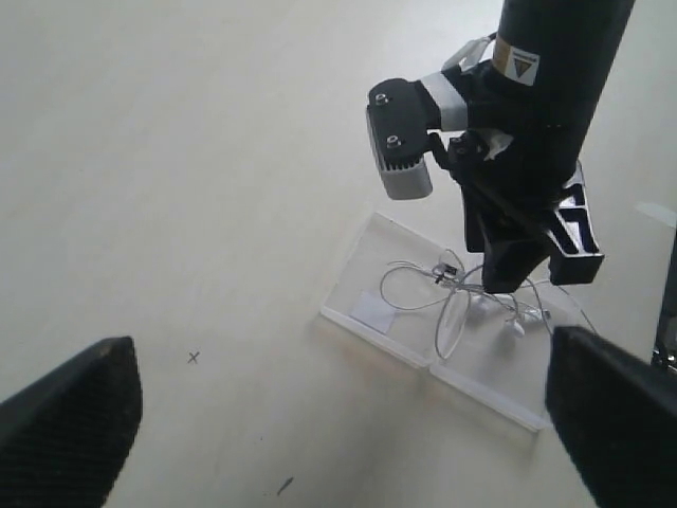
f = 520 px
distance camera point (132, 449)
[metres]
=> roughly 0.34 m
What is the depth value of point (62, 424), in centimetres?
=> roughly 9 cm
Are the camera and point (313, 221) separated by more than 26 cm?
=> yes
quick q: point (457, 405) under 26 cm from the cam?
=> no
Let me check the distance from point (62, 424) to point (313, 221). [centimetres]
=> roughly 35 cm
